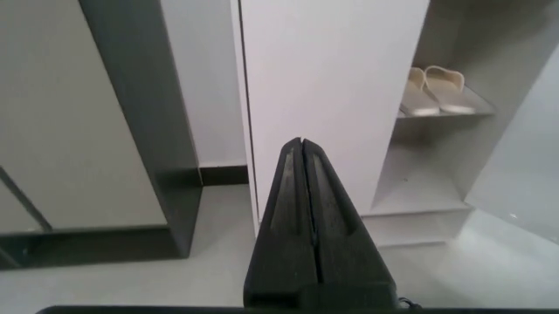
[request] Next: the cream slippers @ [440, 87] or the point at [305, 34], which is closer to the camera? Answer in a sentence.
[reply] The point at [305, 34] is nearer the lens.
[request] What distance separates the closed door @ [332, 78] from the camera? Tell me briefly.
[reply] Maybe 465 mm.
[request] What depth does the camera see the point at [98, 259] at? Tell me briefly.
[reply] Looks like 716 mm.
[request] Check whether the distance from the camera to the point at [431, 278] is below 500 mm. Write 1 for yes and 0 for no.
[reply] 0
